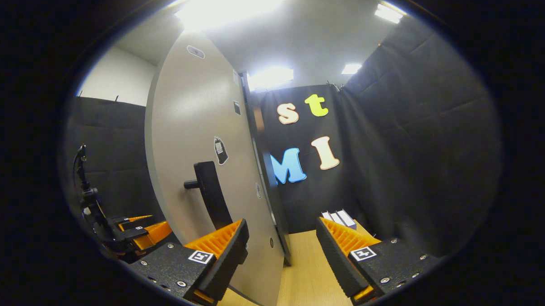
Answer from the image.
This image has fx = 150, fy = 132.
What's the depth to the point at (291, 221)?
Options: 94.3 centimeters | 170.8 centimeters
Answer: 94.3 centimeters
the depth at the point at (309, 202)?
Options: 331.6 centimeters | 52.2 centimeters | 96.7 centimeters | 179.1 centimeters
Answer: 96.7 centimeters
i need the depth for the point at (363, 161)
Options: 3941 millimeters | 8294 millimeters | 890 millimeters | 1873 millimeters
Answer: 890 millimeters
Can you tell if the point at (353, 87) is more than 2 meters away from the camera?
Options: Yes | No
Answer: No
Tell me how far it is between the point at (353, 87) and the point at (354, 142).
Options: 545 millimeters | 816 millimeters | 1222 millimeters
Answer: 545 millimeters
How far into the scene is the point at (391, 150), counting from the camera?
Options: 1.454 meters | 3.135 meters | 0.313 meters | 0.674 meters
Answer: 0.674 meters
